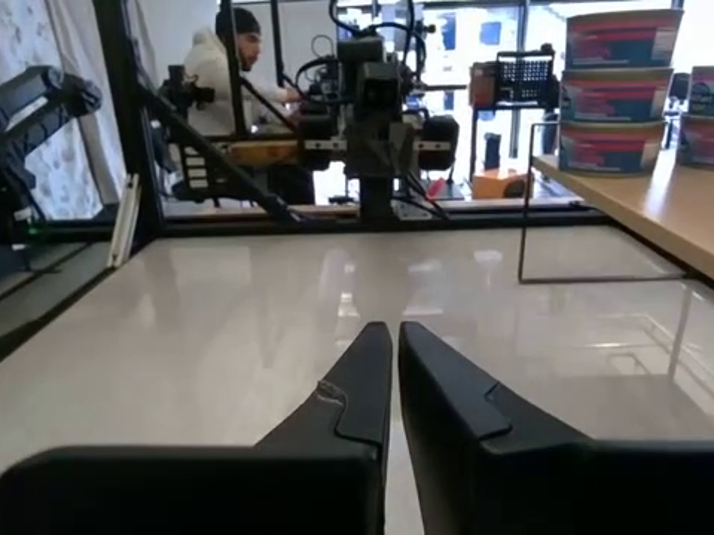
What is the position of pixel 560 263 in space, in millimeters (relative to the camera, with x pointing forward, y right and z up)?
(601, 252, 5)

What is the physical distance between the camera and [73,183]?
3689 millimetres

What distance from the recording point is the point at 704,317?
457mm

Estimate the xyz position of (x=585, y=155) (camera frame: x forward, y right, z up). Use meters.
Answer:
(0.417, 0.197, 0.097)

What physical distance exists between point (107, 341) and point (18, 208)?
0.529m

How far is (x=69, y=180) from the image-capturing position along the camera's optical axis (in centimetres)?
365.4

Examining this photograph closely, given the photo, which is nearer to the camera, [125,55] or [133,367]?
[133,367]

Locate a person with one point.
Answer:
(217, 67)

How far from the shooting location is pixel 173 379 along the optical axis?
15.90 inches

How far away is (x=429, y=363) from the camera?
84mm

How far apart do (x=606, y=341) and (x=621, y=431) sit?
0.121 metres

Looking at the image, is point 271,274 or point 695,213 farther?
point 271,274

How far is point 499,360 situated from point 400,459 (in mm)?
140

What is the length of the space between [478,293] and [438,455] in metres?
0.467

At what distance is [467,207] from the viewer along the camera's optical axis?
81.4 centimetres

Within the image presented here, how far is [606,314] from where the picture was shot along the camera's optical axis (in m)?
0.472

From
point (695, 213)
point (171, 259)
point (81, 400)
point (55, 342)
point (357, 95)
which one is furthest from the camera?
point (171, 259)

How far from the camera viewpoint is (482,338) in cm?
44.1
